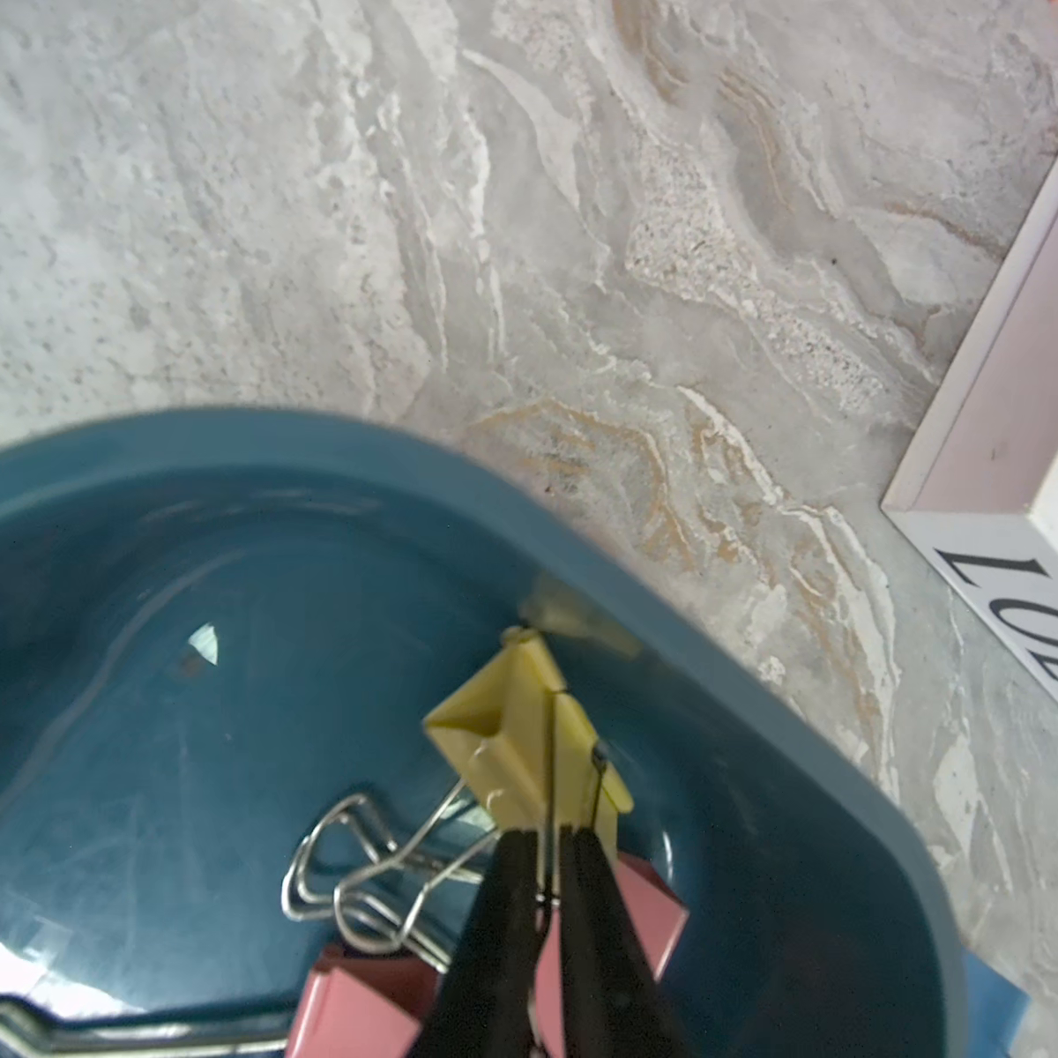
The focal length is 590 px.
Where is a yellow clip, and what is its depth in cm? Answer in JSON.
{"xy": [484, 729], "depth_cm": 11.0}
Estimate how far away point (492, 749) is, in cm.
10.6
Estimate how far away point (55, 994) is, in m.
0.103
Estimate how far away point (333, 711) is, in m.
0.119
